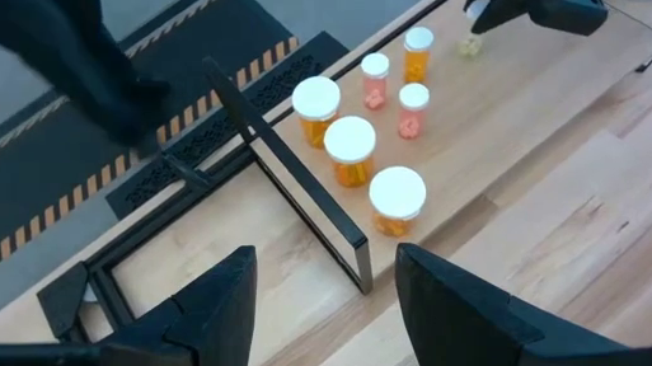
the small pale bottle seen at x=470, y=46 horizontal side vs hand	right
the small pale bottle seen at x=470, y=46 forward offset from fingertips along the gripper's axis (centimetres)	37.8
